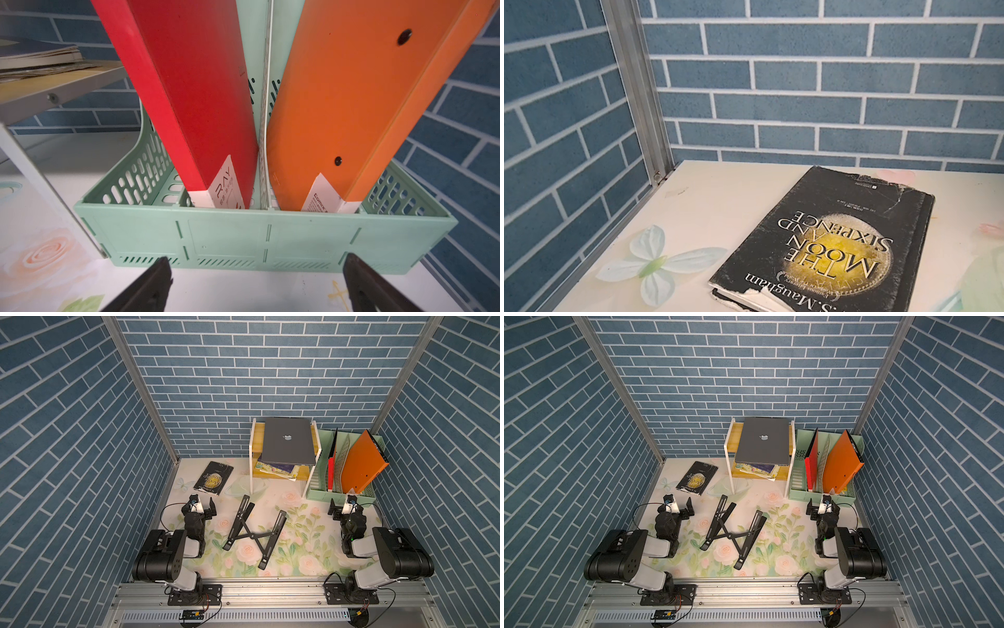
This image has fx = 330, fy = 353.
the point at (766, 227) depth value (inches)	12.5
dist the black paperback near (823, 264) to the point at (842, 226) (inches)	2.2
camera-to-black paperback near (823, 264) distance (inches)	10.6
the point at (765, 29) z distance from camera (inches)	17.7
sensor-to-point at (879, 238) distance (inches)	11.6
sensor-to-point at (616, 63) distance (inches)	18.7
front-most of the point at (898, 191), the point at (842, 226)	point at (842, 226)
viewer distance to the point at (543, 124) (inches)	14.8
